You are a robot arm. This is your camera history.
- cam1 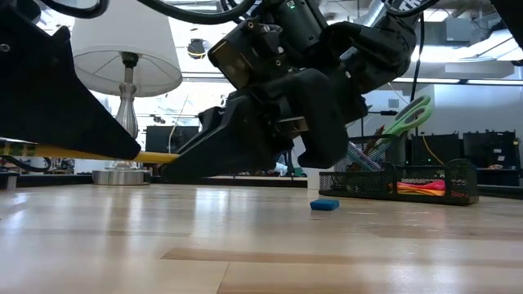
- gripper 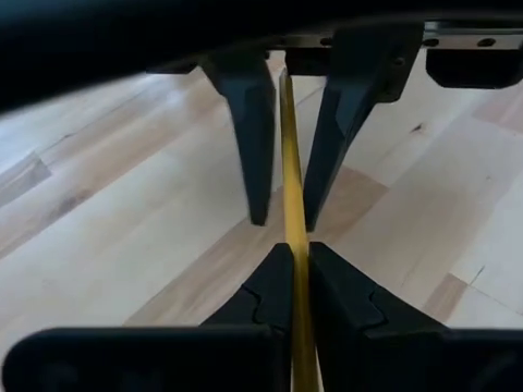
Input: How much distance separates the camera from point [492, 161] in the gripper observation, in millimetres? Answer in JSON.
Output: {"result_mm": 178}
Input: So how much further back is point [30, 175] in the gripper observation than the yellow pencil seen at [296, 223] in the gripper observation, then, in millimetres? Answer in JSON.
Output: {"result_mm": 119}
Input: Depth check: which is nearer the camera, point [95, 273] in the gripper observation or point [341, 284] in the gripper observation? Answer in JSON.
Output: {"result": "point [341, 284] in the gripper observation"}
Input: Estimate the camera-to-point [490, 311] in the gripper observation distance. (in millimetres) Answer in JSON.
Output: {"result_mm": 130}
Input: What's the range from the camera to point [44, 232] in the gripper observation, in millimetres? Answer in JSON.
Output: {"result_mm": 198}
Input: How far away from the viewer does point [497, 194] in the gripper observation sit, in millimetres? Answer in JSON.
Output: {"result_mm": 164}
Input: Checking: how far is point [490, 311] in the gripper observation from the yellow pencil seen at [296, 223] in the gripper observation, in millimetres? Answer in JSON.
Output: {"result_mm": 83}
